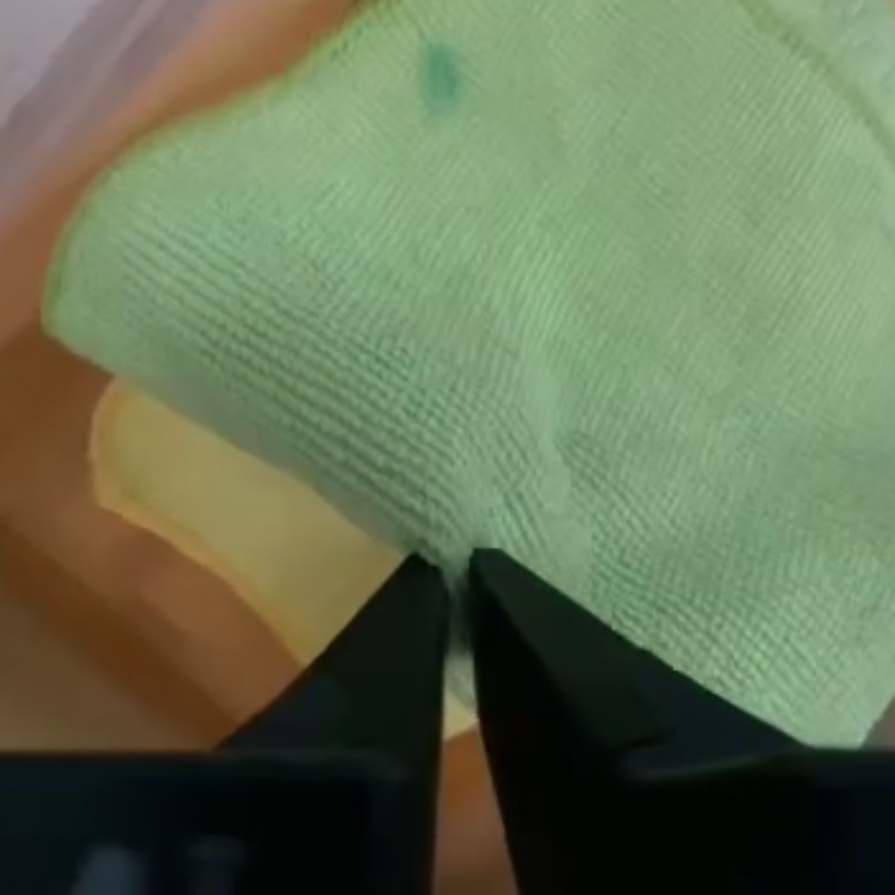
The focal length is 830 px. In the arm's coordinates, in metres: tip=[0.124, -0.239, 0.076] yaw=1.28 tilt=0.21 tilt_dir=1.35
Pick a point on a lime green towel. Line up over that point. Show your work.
Lime green towel: at (625, 141)
Going straight down, the gripper lands at: (342, 408)
Offset right in the image ≈ 0.046 m
Offset up in the image ≈ 0.056 m
Image right, in the arm's axes = (cos(yaw), sin(yaw)) = (cos(1.28), sin(1.28)) = (0.287, 0.958)
Image up, in the arm's axes = (-sin(yaw), cos(yaw)) = (-0.958, 0.287)
Move = offset right · image right + offset up · image up = 0.046 · (0.287, 0.958) + 0.056 · (-0.958, 0.287) = (-0.040, 0.060) m
Target = tip + move = (0.124, -0.239) + (-0.040, 0.060) = (0.084, -0.179) m
Length of the move = √((-0.040)² + 0.060²) = 0.072 m
Lined up already (within 0.02 m)? 0.072 ≥ 0.02, so no
